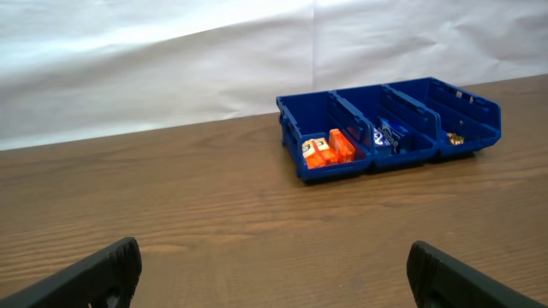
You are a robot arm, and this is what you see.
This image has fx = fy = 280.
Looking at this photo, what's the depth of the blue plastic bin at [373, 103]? 19.9 inches
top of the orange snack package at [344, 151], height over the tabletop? 1.6 inches
